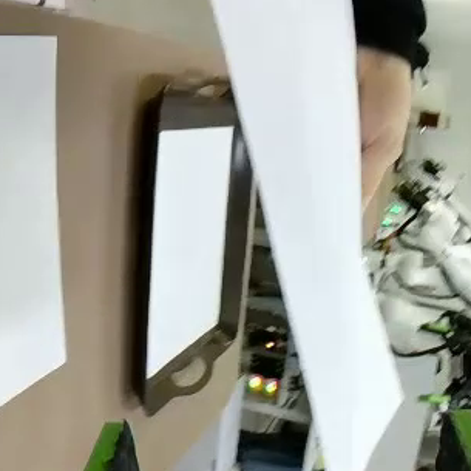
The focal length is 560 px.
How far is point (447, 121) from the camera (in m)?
5.05
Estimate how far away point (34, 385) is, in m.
0.47
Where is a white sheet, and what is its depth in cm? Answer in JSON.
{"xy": [192, 156], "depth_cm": 67.6}
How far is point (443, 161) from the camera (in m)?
5.20
